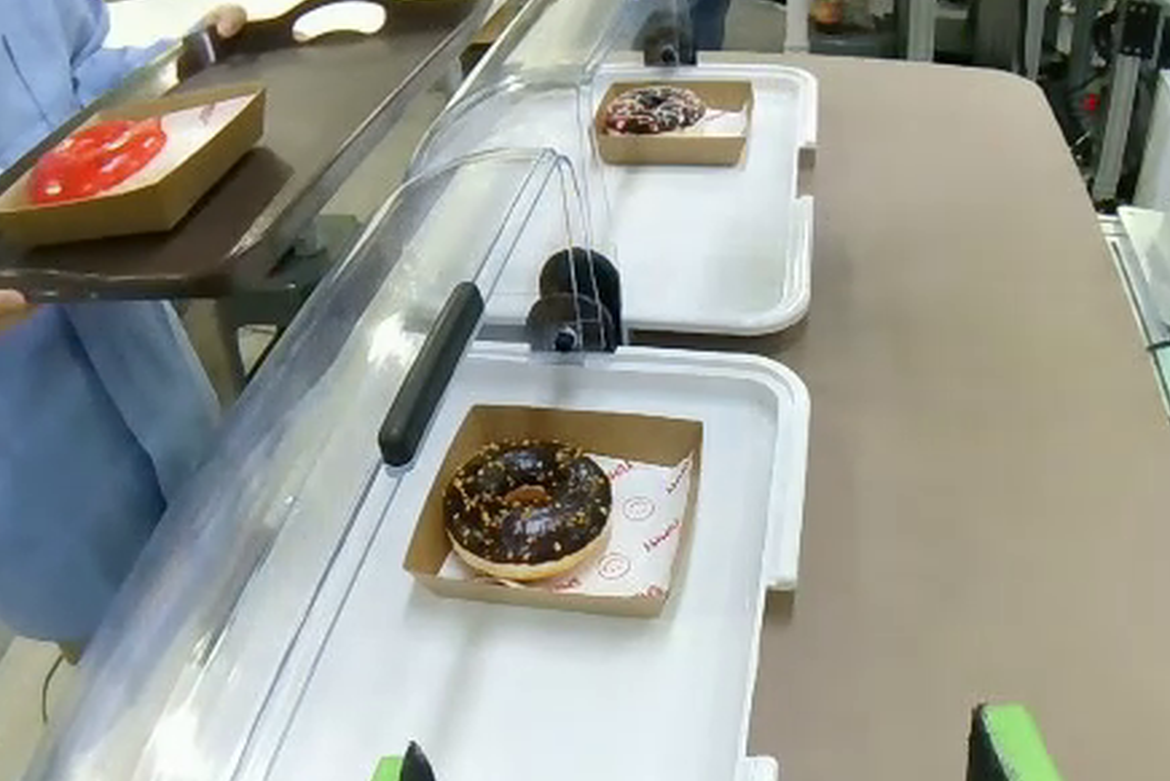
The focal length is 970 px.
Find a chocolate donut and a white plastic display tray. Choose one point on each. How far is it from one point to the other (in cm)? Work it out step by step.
Chocolate donut: pixel (529, 500), depth ≈ 54.3 cm
White plastic display tray: pixel (715, 240), depth ≈ 77.6 cm
Offset across the image ≈ 24.6 cm
Depth offset = 77.6 - 54.3 = 23.3 cm
Distance = √(offset across the image² + depth offset²) = √(24.6² + 23.3²) = 33.9 cm
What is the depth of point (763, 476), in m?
0.584
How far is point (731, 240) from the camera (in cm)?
78.1
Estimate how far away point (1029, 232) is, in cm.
82.7
